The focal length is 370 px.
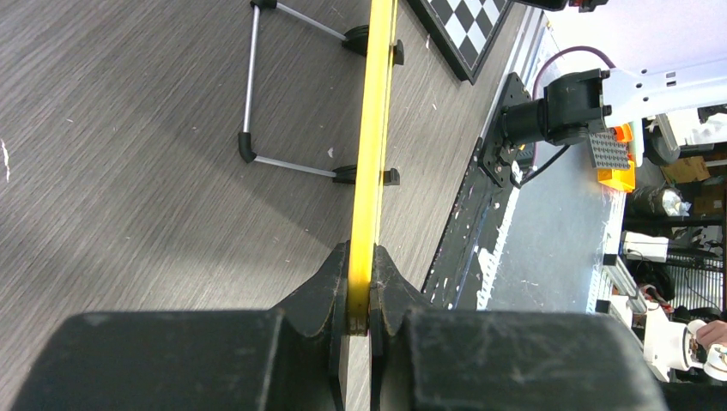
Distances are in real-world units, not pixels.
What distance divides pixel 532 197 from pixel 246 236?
1.685 feet

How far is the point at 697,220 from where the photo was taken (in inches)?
102.05

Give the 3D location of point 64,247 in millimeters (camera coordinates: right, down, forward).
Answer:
(-193, 27, 237)

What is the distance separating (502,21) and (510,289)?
16.69 inches

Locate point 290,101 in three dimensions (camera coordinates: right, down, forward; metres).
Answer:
(-0.069, -0.098, 0.351)

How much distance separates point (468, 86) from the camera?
0.544 meters

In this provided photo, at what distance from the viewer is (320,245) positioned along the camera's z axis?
0.362 metres

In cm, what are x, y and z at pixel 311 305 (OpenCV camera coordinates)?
(-1.2, 2.3, 8.4)

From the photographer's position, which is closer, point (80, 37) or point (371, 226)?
point (371, 226)

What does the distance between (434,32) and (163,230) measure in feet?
1.319

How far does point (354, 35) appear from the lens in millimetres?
393

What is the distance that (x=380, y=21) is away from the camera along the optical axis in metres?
0.115

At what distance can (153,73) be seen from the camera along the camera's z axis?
0.277 meters

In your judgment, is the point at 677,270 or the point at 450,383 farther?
the point at 677,270

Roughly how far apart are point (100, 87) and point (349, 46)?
9.42 inches

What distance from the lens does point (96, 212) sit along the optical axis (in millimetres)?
249

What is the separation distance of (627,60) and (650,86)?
0.376 metres

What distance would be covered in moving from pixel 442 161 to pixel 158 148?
33.7 cm

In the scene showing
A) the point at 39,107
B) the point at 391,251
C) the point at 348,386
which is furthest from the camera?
the point at 391,251

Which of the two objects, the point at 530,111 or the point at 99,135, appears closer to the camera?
the point at 99,135

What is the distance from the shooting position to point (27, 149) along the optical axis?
9.00 inches

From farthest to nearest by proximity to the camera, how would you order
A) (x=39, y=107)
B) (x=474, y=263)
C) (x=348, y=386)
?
(x=474, y=263) → (x=39, y=107) → (x=348, y=386)

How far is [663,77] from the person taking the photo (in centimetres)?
43.0
